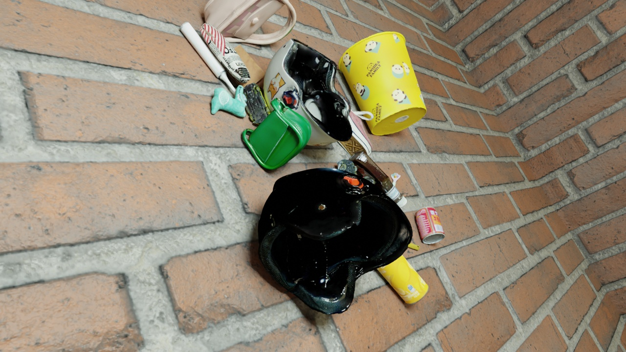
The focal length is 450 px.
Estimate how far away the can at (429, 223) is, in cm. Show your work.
Endpoints: (424, 207), (434, 243)
Physical size ≈ 11.0 cm
Size in pixels = √((434 − 424)² + (243 − 207)²) = 37 px
Distance = focal length × physical size / size in pixels = 450 × 11.0 / 37 = 133.8 cm
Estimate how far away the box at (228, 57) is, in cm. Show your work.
Endpoints: (202, 24), (247, 81)
Physical size ≈ 16.7 cm
Size in pixels = √((247 − 202)² + (81 − 24)²) = 73 px
Distance = focal length × physical size / size in pixels = 450 × 16.7 / 73 = 102.9 cm
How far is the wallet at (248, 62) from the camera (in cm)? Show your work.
Endpoints: (240, 44), (250, 83)
Physical size ≈ 9.8 cm
Size in pixels = √((250 − 240)² + (83 − 44)²) = 40 px
Distance = focal length × physical size / size in pixels = 450 × 9.8 / 40 = 110.2 cm
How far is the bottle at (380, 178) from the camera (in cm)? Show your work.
Endpoints: (354, 153), (406, 203)
Physical size ≈ 19.7 cm
Size in pixels = √((406 − 354)² + (203 − 153)²) = 72 px
Distance = focal length × physical size / size in pixels = 450 × 19.7 / 72 = 123.1 cm
